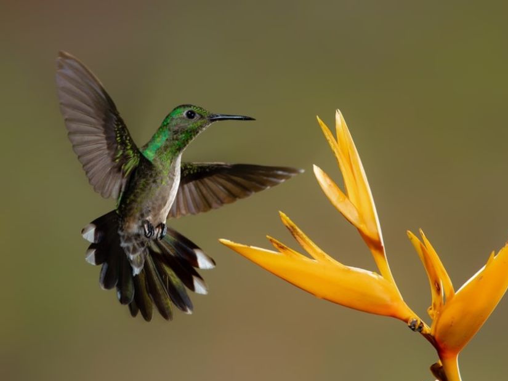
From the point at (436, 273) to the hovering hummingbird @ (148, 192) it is 13.8cm.
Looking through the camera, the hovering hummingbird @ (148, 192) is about 47.1cm away.
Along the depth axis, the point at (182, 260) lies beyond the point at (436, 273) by 7.1cm.
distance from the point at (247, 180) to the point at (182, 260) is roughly 5.4cm
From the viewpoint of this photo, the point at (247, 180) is 51.2cm away.
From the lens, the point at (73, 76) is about 43.3cm away.
